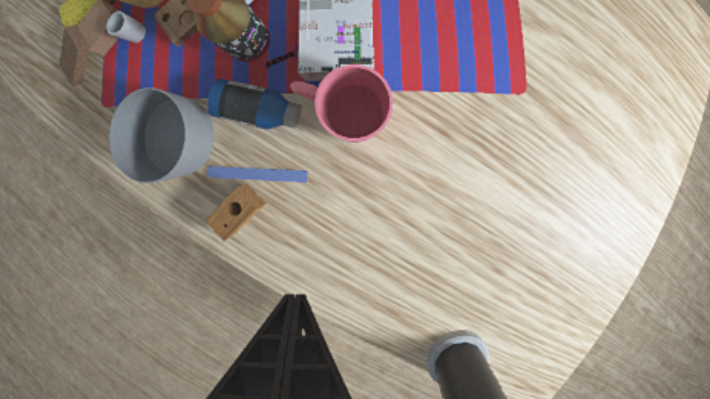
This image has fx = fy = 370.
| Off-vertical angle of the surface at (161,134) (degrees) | 90 |
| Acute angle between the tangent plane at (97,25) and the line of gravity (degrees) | 89 |
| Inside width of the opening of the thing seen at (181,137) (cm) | 11 |
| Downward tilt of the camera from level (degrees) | 82 |
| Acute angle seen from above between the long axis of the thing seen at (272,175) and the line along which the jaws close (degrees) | 3 |
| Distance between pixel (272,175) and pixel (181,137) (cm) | 14 |
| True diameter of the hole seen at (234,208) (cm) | 2 |
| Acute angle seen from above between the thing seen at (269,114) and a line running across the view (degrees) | 15 |
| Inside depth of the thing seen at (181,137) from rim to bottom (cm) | 8 |
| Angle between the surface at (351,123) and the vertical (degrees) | 90 |
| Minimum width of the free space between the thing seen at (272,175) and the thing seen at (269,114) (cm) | 5 |
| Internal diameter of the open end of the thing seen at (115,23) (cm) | 3 |
